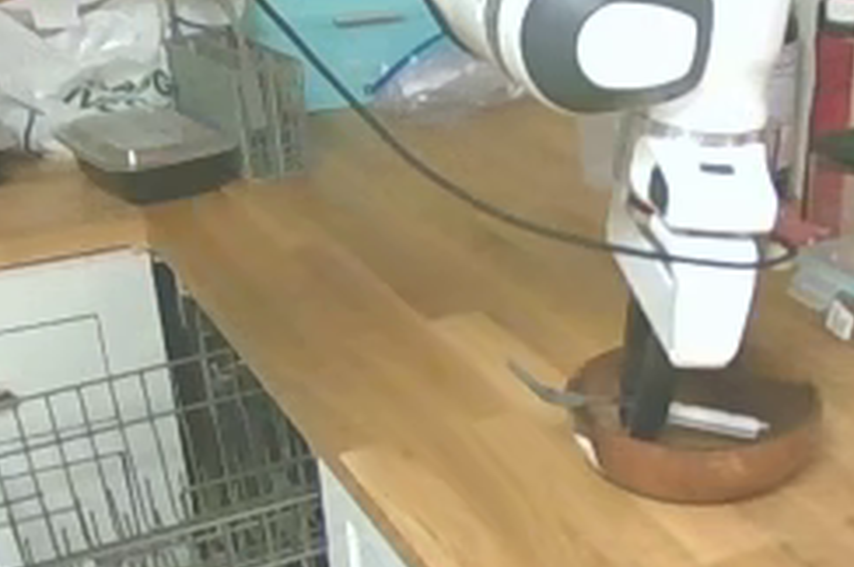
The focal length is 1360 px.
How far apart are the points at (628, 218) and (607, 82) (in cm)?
17.9
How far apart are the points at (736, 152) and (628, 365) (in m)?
0.179
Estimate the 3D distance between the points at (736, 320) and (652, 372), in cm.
9.6
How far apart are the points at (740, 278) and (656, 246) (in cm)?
8.4
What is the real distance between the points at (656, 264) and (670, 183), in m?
0.073
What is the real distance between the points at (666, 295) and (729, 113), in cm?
10.9
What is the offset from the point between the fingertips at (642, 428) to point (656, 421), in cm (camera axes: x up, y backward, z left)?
0.3, 3.2, -0.8
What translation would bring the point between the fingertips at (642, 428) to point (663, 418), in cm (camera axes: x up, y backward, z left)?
0.6, 3.3, -1.2
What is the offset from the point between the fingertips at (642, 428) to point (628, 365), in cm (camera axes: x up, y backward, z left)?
4.2, 0.7, 1.0
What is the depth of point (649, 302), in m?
0.837
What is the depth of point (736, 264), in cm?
76.7
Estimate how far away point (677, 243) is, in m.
0.763
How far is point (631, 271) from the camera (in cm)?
87.9
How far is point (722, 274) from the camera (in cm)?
76.6
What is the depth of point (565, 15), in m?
0.694
